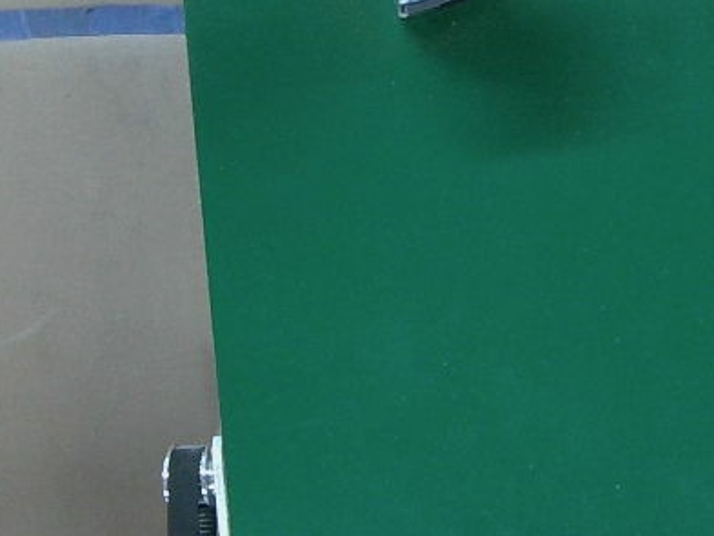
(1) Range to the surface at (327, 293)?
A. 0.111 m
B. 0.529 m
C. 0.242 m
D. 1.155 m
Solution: C
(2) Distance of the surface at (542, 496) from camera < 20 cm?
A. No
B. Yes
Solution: A
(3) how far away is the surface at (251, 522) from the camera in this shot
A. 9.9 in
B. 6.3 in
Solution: A
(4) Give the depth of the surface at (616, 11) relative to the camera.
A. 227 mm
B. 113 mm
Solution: A
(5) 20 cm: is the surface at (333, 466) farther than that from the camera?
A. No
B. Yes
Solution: B
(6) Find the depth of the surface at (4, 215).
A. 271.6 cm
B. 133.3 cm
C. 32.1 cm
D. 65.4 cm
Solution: C
